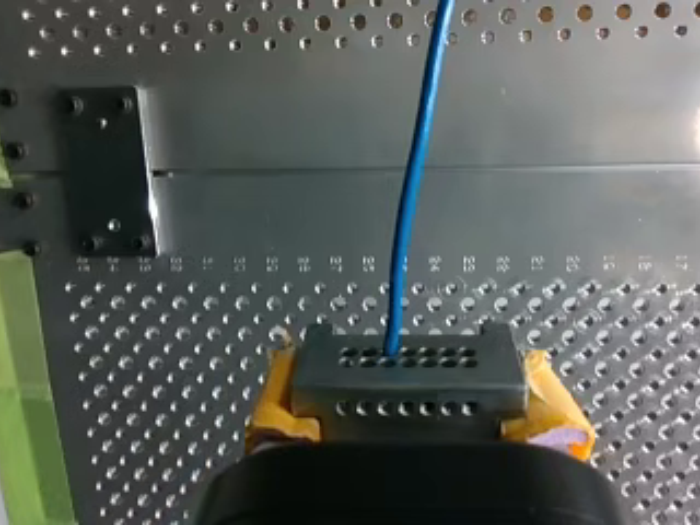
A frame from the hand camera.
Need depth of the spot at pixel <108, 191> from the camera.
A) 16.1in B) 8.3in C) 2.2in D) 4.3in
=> A
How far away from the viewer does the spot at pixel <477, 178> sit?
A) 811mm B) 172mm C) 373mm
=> C
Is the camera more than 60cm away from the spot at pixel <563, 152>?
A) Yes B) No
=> B
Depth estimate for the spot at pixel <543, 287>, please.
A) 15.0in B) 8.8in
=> A
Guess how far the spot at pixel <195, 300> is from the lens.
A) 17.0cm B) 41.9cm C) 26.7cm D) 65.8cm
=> B
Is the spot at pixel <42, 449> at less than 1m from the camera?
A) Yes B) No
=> A
